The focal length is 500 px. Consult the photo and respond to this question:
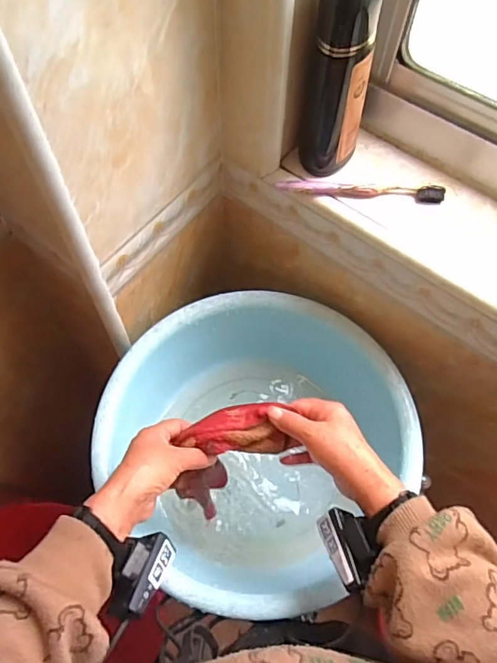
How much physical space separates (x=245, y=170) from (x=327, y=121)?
4.58 inches

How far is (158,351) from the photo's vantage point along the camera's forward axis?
638 millimetres

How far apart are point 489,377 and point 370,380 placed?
136 millimetres

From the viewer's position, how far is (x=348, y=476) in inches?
17.88

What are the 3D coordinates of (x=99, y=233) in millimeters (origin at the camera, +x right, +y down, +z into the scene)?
(-147, -96, 494)

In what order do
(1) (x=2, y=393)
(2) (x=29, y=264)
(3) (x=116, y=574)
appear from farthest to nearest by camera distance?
1. (1) (x=2, y=393)
2. (2) (x=29, y=264)
3. (3) (x=116, y=574)

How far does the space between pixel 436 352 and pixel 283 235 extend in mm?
238

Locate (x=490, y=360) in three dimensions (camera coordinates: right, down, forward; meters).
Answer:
(0.267, 0.032, 0.553)

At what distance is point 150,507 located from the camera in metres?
0.47

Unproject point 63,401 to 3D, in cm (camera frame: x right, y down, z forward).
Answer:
(-35.2, 13.3, 95.1)

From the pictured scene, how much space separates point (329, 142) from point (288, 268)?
0.19 m

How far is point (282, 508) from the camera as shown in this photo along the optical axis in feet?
2.20

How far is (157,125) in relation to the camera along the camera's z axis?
471mm

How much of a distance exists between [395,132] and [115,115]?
0.34 metres

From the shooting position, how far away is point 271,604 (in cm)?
50.8

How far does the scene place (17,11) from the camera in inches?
12.08

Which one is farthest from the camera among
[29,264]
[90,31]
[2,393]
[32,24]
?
[2,393]

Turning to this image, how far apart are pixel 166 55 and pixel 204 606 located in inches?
20.47

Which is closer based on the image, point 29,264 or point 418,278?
point 418,278

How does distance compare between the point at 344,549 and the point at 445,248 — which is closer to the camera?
the point at 344,549

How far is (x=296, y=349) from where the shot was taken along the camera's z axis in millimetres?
754

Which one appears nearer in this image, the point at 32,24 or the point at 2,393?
the point at 32,24

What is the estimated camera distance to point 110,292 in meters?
0.57
